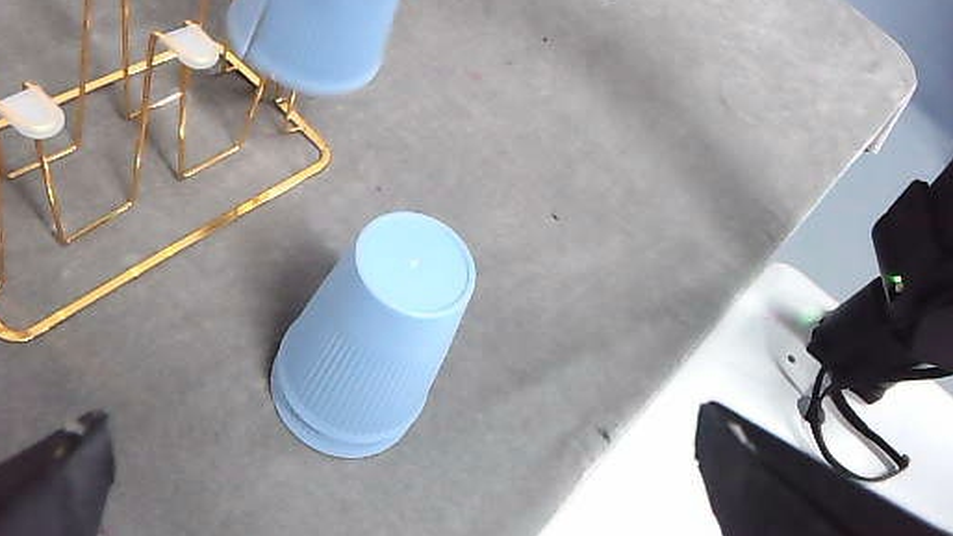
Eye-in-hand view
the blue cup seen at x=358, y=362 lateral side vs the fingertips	left
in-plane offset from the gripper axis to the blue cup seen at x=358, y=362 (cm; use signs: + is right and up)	(-2.3, -12.1)
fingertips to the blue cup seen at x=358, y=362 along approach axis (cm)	23.3
